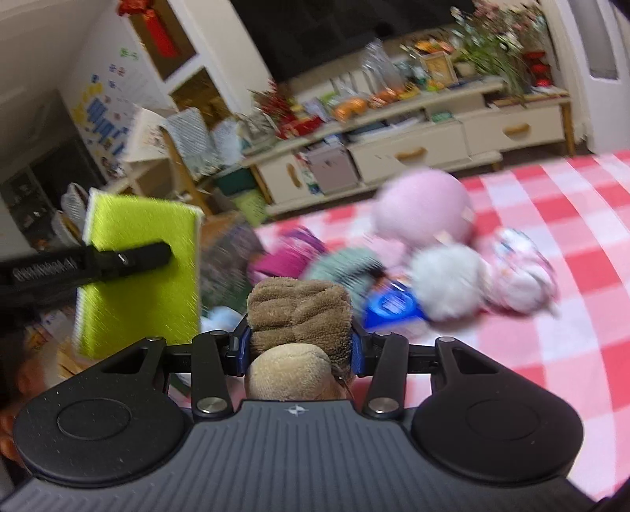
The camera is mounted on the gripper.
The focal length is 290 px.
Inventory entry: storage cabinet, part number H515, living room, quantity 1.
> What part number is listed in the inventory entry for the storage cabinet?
The listed part number is H515.
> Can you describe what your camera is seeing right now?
A black gripper holds something soft and brown in front of a table with knitted and fluffy items, while another gripper holds a bright green pad on the left and a long cabinet stands behind.
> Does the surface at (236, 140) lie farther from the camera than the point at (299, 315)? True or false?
True.
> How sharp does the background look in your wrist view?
Blurry and out of focus
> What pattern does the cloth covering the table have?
Checkered
